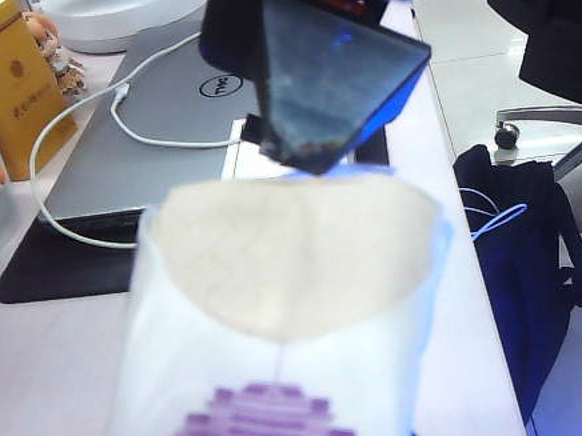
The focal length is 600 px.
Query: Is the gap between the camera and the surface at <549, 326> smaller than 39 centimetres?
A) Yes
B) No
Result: B
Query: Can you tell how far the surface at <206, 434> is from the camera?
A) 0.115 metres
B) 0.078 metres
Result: B
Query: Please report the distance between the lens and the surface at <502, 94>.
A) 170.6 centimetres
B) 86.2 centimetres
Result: A
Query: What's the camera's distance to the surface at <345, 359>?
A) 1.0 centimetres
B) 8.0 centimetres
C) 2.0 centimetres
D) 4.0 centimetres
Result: B
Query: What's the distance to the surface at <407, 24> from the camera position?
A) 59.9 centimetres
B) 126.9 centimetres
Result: A
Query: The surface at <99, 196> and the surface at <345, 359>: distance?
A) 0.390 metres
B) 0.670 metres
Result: A
